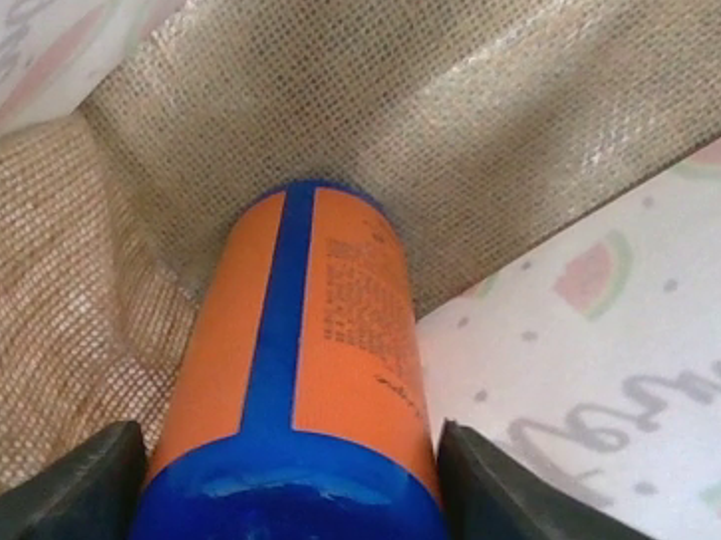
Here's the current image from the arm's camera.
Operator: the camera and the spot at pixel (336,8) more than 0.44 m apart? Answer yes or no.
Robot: no
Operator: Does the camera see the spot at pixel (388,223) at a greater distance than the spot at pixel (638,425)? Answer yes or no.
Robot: yes
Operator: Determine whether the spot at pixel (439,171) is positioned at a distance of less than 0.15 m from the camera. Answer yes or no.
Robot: no
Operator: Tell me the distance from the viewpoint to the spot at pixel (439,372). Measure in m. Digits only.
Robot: 0.221
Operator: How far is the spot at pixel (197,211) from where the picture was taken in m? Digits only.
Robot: 0.240
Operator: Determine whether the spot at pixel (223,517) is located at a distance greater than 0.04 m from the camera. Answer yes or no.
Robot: yes
